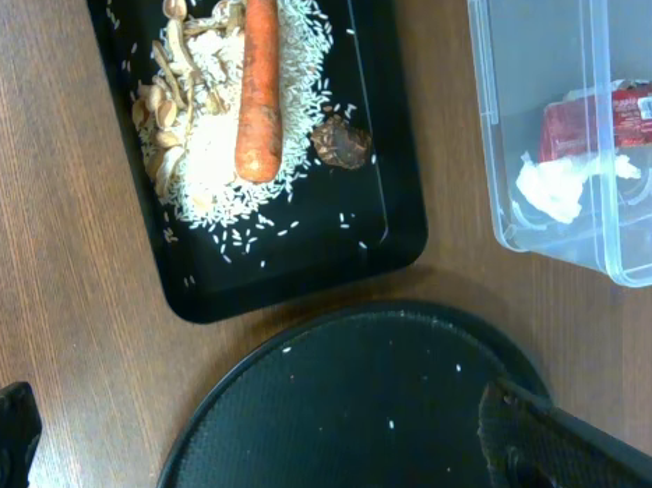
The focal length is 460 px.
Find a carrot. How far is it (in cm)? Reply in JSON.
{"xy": [260, 89], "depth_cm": 27.7}
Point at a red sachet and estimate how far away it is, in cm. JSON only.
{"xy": [638, 119], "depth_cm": 35.6}
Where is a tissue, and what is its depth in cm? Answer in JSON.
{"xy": [563, 187], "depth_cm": 32.4}
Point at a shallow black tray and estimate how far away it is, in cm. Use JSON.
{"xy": [401, 232], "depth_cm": 34.5}
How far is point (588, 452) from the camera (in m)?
0.065
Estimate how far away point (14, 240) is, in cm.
29.4
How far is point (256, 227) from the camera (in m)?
0.328
